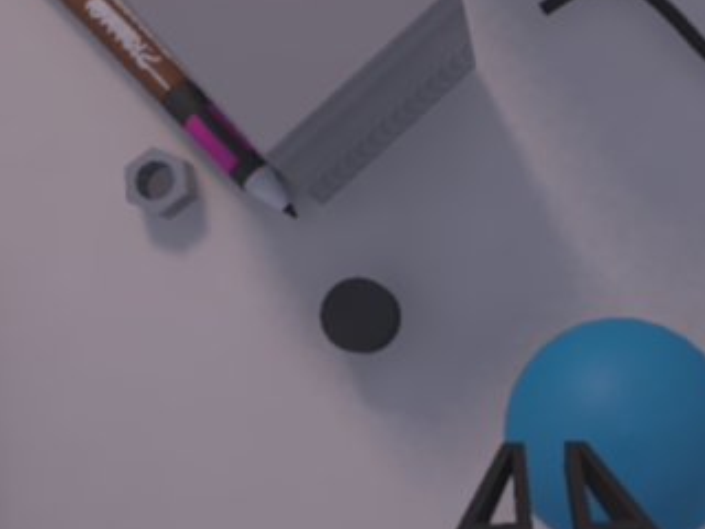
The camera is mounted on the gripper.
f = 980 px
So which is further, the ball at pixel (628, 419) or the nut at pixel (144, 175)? the nut
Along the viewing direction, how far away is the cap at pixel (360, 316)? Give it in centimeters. about 24 cm
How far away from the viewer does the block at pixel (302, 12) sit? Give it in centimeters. about 21 cm
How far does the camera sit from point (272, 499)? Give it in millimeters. about 257 mm
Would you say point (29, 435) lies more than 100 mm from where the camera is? yes
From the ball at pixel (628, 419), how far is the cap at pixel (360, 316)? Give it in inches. about 3 in
